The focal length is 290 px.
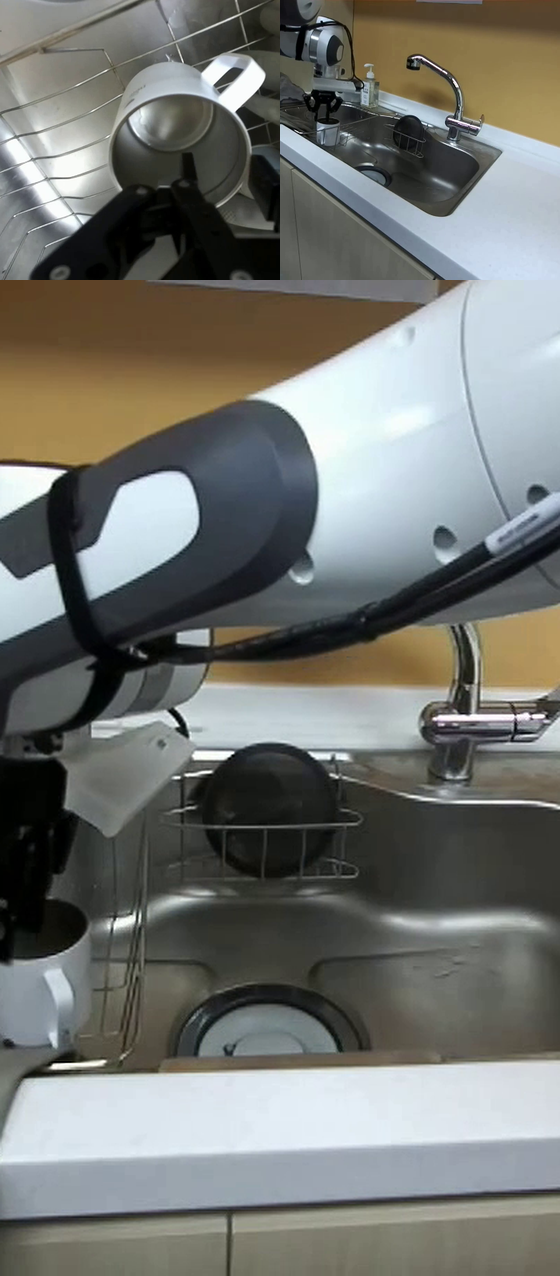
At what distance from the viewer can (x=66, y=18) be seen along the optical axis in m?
0.300

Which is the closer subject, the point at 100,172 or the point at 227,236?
the point at 227,236

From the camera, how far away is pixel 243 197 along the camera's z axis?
0.809 ft

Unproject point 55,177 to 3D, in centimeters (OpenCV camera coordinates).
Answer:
(-10.4, 4.7, 36.7)

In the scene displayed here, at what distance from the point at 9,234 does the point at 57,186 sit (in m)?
0.073

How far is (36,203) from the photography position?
36.4 cm

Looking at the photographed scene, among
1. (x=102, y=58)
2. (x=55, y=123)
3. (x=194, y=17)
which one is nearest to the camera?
(x=194, y=17)

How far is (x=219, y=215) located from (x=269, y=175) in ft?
0.180

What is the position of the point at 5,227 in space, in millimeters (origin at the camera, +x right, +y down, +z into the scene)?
(-143, 94, 324)

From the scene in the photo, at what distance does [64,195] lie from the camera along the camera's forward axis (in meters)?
0.372

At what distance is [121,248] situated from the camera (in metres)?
0.102

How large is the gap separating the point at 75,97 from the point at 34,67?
0.167 ft

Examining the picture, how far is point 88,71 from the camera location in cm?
32.0

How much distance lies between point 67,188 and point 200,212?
296mm

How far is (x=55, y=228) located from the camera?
375 millimetres

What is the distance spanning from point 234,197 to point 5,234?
24.4 centimetres

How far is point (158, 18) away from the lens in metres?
0.290

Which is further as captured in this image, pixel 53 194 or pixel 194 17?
pixel 53 194

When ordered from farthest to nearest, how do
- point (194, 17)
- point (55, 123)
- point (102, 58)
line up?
point (55, 123)
point (102, 58)
point (194, 17)

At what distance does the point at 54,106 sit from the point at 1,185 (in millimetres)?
107

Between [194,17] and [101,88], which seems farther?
[101,88]

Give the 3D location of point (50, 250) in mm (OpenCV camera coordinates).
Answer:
(-110, 138, 372)

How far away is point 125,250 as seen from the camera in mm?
107
